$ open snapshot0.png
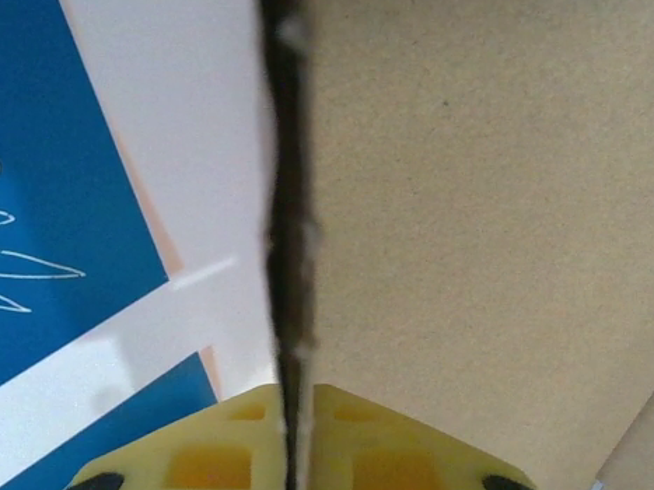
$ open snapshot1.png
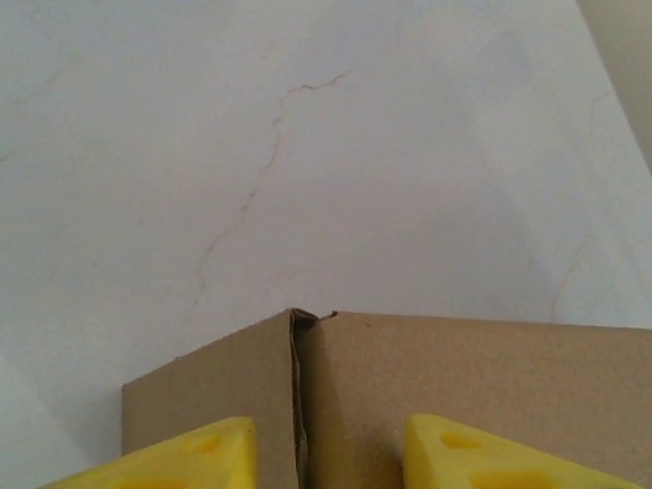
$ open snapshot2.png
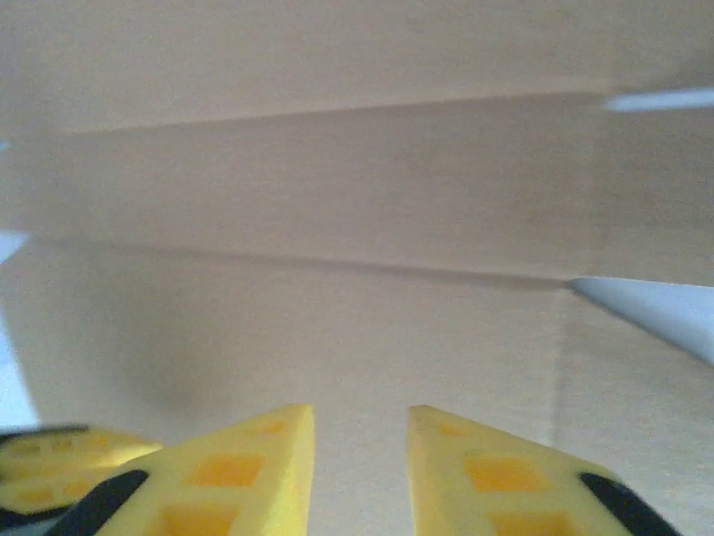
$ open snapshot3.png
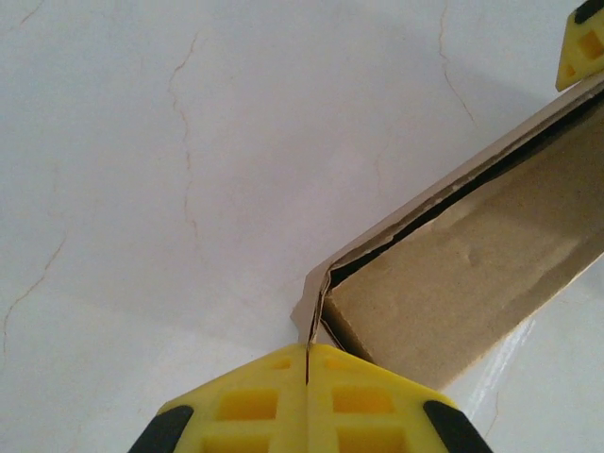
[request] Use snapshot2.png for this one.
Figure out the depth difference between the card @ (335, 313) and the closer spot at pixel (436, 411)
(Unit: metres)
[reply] 0.082
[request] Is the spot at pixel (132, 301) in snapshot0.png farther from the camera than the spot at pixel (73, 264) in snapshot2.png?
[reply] yes
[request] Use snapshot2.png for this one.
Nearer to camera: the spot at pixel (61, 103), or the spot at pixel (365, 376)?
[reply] spot at pixel (365, 376)
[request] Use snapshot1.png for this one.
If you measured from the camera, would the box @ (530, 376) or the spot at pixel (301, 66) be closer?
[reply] box @ (530, 376)
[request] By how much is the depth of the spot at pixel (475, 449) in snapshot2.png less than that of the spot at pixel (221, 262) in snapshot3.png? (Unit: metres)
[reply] 0.228
